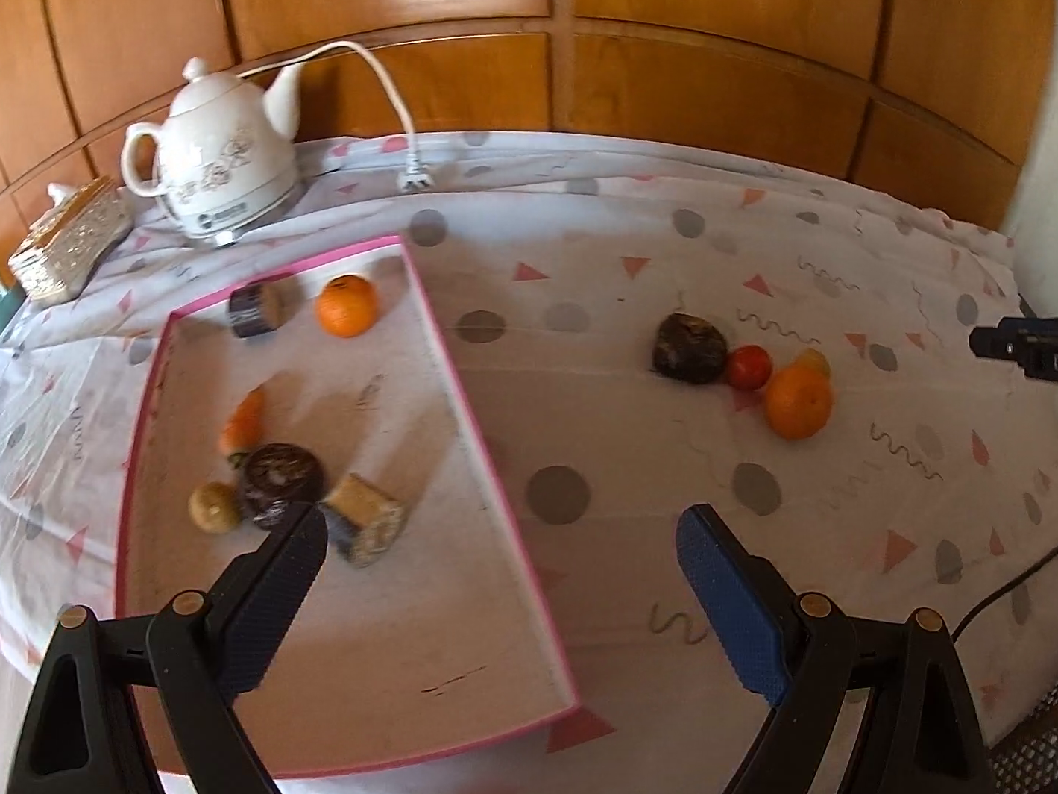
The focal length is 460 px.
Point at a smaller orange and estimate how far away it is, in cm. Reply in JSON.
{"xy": [344, 309], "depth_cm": 26.2}
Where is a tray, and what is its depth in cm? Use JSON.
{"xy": [427, 652], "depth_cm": 15.8}
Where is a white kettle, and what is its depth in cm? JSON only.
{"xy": [224, 140], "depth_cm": 33.8}
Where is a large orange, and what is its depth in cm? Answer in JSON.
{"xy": [800, 399], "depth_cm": 20.9}
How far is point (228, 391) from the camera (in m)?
0.258
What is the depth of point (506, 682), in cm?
14.9
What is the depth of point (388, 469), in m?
0.218
